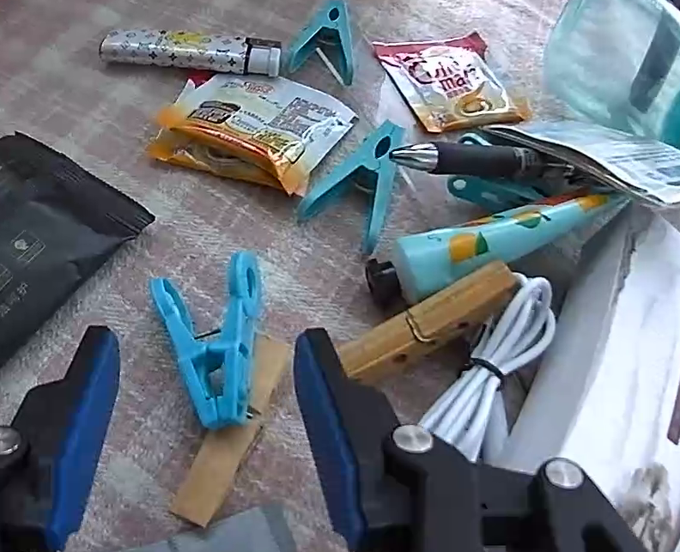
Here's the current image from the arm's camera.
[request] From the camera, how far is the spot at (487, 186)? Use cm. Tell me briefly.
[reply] Estimated at 19.0 centimetres.
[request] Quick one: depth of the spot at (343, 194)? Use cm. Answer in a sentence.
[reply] The camera is 19.3 centimetres from the spot at (343, 194).
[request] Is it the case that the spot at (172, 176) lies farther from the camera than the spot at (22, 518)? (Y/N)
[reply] Y
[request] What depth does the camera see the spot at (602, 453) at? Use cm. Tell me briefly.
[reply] 12.1 centimetres or so.
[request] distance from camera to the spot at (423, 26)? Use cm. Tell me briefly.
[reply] About 25.4 centimetres.
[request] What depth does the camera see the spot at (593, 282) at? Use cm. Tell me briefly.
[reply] Depth: 16.2 centimetres.
